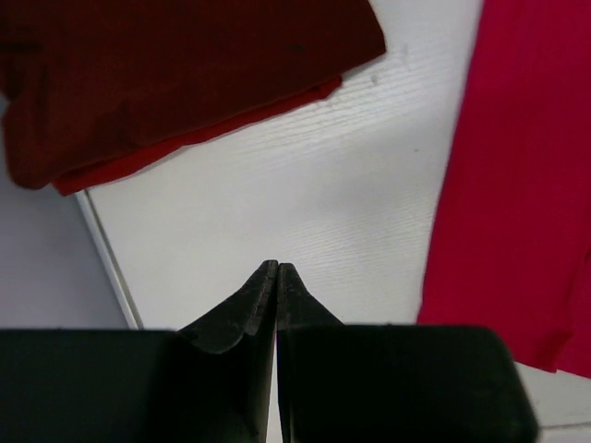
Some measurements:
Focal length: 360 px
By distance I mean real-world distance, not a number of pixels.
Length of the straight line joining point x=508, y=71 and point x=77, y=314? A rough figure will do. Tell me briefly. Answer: The distance from point x=508, y=71 to point x=77, y=314 is 43 cm.
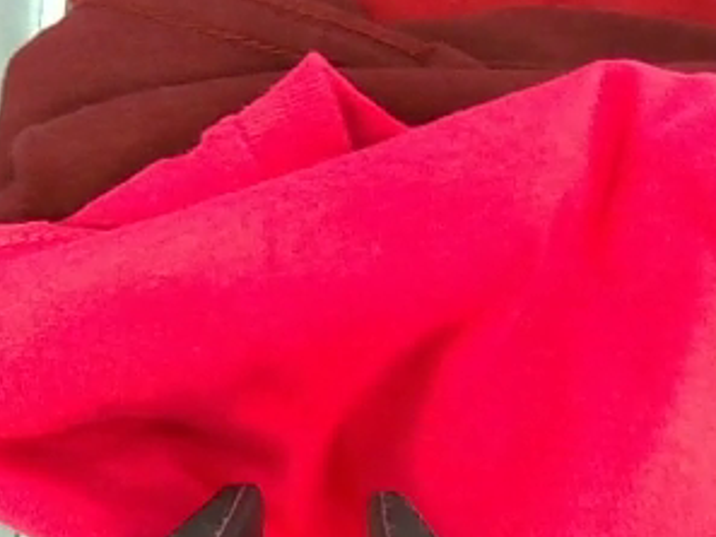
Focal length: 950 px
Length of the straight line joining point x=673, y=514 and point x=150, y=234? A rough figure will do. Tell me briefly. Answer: The distance from point x=673, y=514 to point x=150, y=234 is 10 cm.
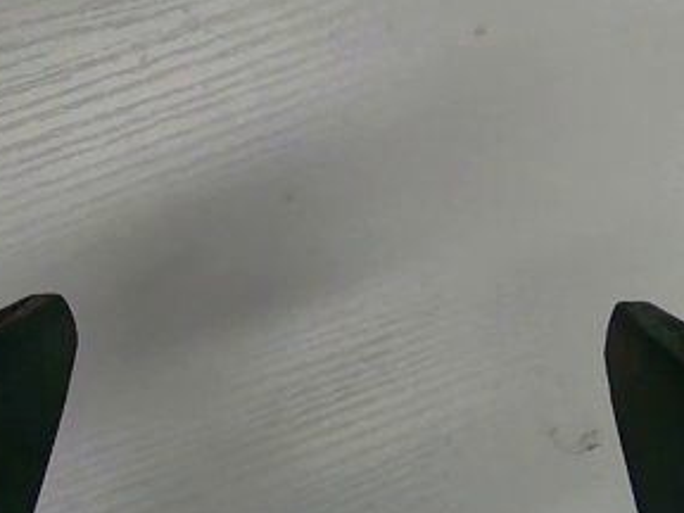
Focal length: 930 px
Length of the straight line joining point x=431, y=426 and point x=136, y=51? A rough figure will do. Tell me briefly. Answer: The distance from point x=431, y=426 to point x=136, y=51 is 14 cm.
